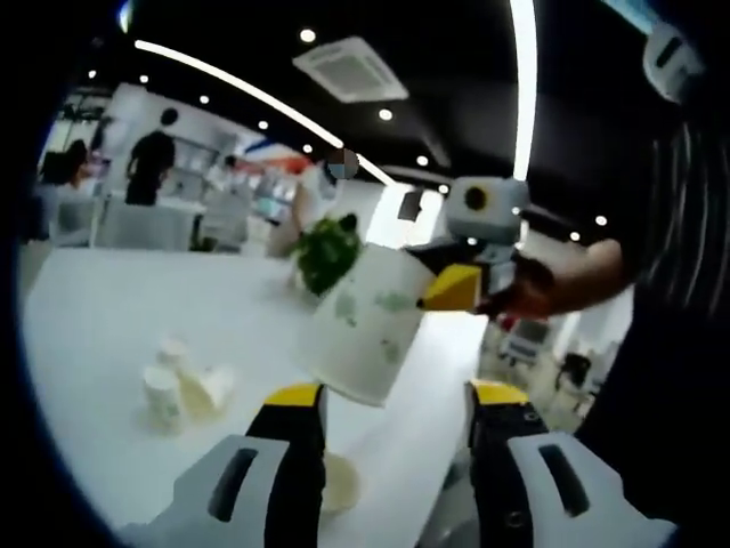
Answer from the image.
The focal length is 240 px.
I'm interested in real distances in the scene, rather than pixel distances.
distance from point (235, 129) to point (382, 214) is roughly 404 cm
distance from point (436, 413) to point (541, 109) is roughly 283 cm
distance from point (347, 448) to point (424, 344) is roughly 58 cm
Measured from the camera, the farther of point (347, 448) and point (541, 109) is point (541, 109).
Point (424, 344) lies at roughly 85 cm from the camera.
